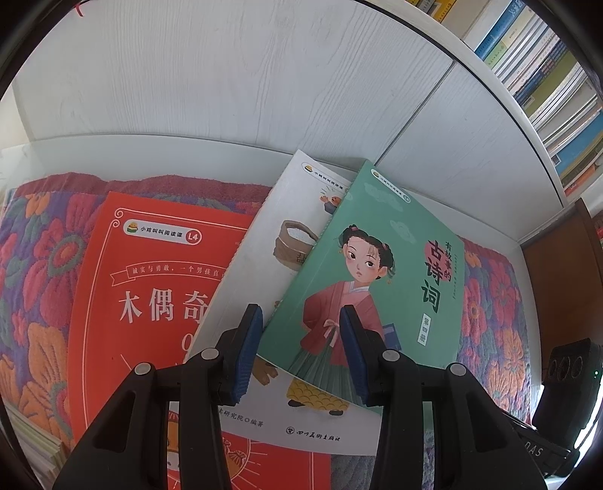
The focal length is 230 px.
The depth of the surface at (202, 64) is 13 centimetres.
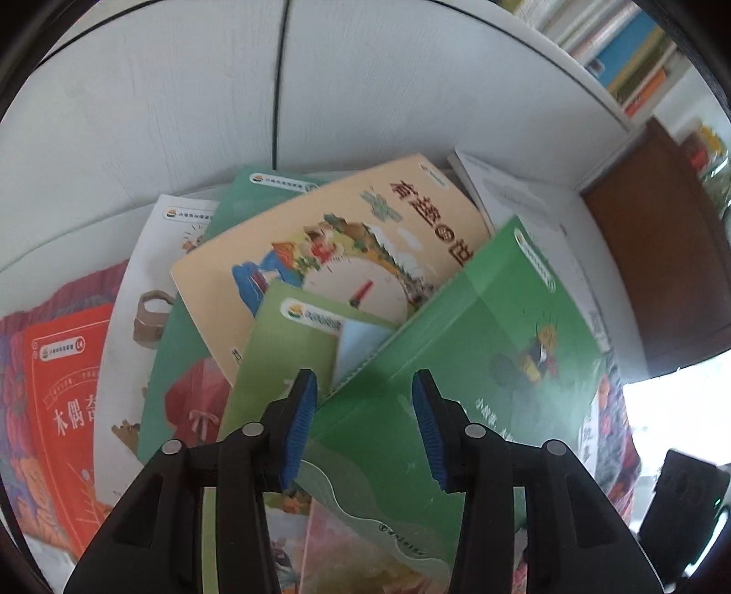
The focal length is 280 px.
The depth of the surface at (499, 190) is 25 centimetres.
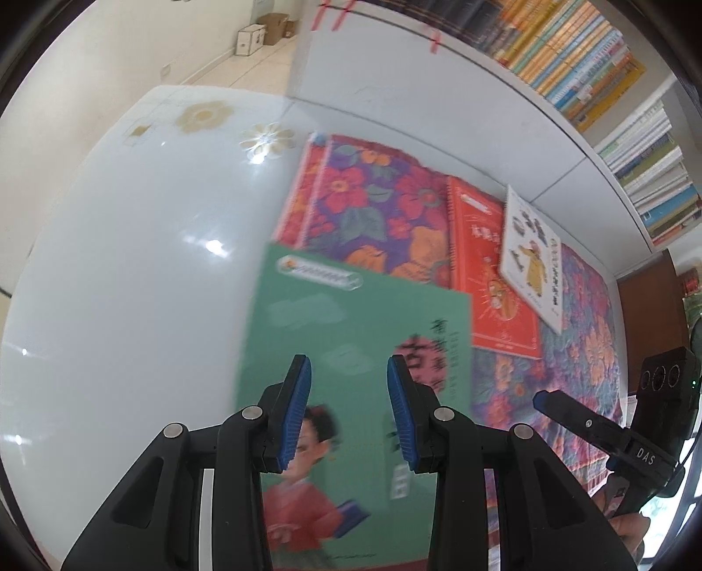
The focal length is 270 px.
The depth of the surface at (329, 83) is 31 centimetres.
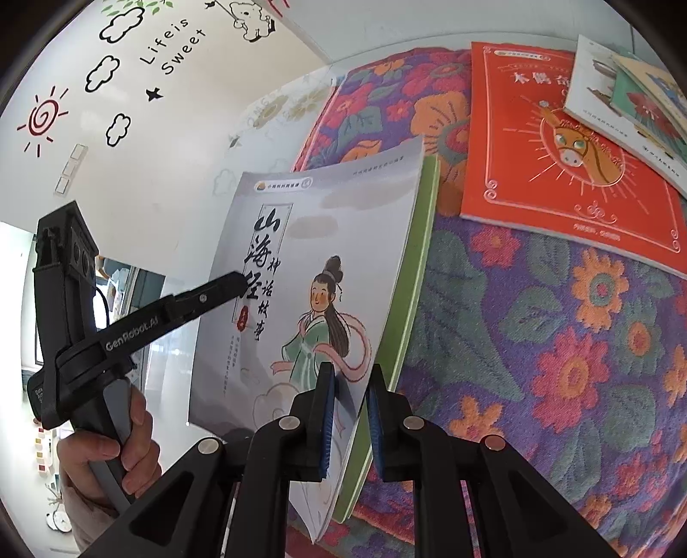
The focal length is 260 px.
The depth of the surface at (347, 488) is 12 centimetres.
